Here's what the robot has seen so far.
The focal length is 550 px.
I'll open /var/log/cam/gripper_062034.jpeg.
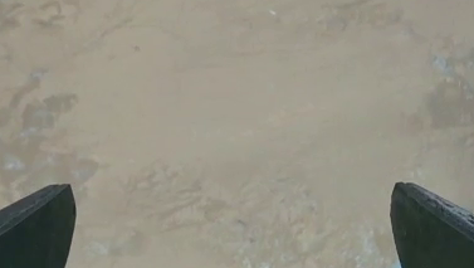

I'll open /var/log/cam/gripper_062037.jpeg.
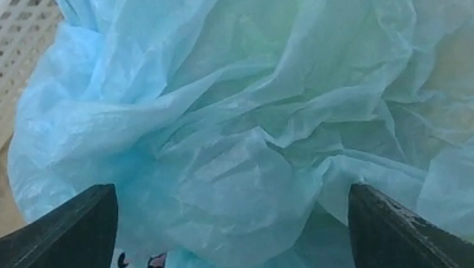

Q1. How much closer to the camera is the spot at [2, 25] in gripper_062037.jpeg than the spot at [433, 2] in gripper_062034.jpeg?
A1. 26.0 cm

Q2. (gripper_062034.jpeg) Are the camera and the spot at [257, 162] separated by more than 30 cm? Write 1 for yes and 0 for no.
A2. 1

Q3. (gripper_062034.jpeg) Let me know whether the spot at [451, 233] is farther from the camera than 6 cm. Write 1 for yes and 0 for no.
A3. 1

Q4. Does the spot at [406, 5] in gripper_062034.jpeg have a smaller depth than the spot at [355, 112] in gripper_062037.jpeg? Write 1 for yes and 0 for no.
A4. 0

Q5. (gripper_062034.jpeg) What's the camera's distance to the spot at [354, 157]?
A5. 46.8 cm

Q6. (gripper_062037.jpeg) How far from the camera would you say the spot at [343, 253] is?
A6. 15.3 cm

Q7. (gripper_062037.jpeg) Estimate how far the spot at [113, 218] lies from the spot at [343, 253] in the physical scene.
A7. 6.3 cm

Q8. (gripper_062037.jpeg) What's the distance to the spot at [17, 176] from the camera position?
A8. 14.8 cm

